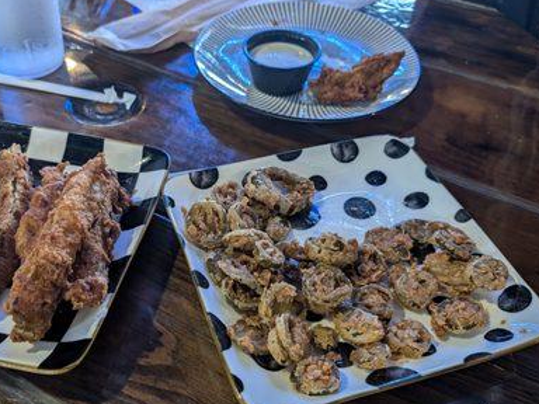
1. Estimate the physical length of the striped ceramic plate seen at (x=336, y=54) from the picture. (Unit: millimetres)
187 millimetres
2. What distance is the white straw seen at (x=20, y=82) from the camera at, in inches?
20.8 inches
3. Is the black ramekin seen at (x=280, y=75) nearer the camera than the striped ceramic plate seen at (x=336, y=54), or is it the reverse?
The black ramekin
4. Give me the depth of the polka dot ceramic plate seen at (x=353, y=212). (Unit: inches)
17.3 inches
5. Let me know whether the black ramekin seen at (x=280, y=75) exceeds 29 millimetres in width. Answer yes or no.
Yes
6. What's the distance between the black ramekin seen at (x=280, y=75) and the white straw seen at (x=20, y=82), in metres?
0.203 metres
